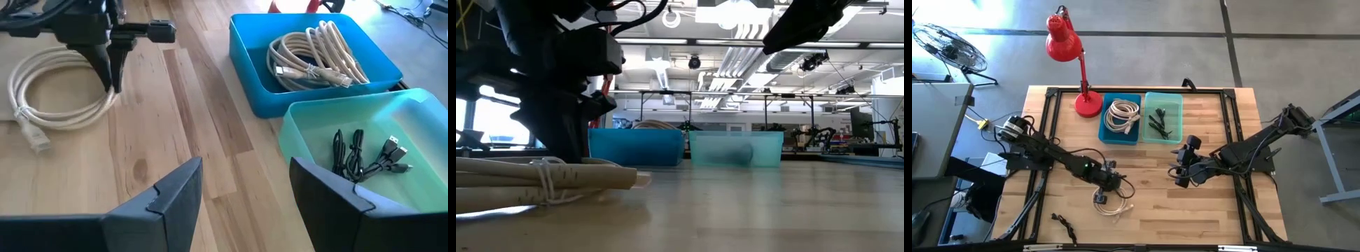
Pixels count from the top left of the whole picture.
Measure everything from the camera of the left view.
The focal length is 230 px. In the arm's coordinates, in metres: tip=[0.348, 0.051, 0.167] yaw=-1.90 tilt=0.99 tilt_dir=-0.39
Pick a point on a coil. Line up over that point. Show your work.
Coil: at (49, 105)
Where the gripper would land: (221, 236)
Offset right in the picture ≈ -0.245 m
Offset up in the picture ≈ 0.157 m
Picture right, in the arm's axes = (cos(yaw), sin(yaw)) = (cos(-1.90), sin(-1.90)) = (-0.323, -0.946)
Picture up, in the arm's axes = (-sin(yaw), cos(yaw)) = (0.946, -0.323)
Move = offset right * picture right + offset up * picture up = -0.245 * (-0.323, -0.946) + 0.157 * (0.946, -0.323) = (0.228, 0.181) m
New position = tip + move = (0.348, 0.051) + (0.228, 0.181) = (0.576, 0.232) m
Distance to move = sqrt(0.228^2 + 0.181^2) = 0.291 m
Lined up before moving (within 0.02 m)? 0.291 >= 0.02, so no
